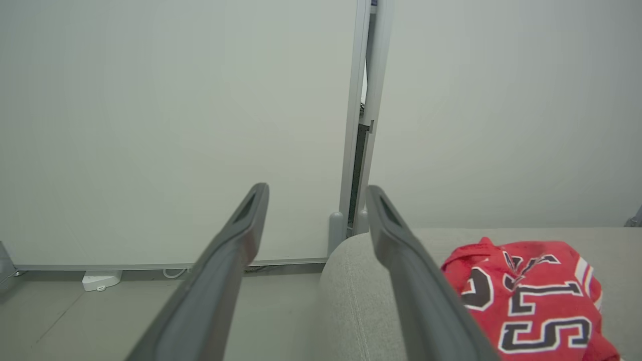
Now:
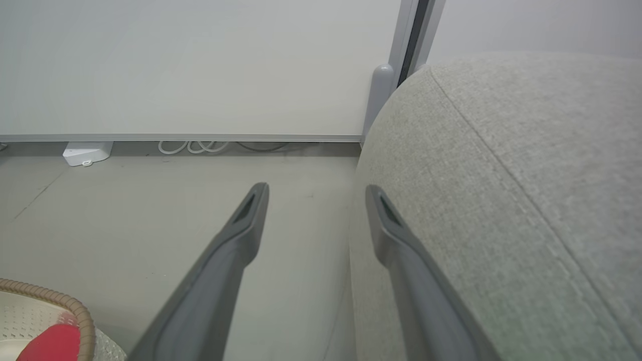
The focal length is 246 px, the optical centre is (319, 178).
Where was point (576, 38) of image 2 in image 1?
[459, 188]
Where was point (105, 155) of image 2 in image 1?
[117, 281]
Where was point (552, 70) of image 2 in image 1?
hidden
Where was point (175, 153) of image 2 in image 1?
[177, 277]
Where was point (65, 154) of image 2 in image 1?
[84, 281]
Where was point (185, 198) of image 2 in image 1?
hidden
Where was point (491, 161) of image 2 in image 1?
[351, 313]
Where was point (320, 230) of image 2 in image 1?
[295, 342]
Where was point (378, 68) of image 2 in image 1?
[332, 214]
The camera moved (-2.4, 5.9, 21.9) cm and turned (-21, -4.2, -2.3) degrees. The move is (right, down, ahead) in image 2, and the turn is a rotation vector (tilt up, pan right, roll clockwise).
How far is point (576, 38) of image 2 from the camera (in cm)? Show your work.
Same point in image 1: (459, 188)
Lens distortion: too large to triangulate
Estimated depth ≈ 43.6 cm
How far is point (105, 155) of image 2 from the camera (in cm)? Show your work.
Same point in image 1: (117, 281)
Lens distortion: too large to triangulate
Estimated depth ≈ 59.6 cm
